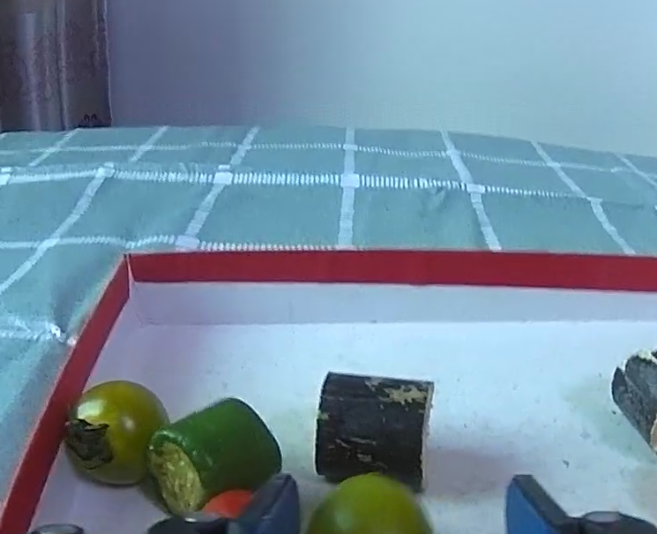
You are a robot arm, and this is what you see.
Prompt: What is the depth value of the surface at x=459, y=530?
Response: 18.8 centimeters

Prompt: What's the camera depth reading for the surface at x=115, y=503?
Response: 19.4 centimeters

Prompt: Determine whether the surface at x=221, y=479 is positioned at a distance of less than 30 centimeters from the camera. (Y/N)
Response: Y

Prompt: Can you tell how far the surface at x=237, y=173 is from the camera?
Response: 47.8 centimeters

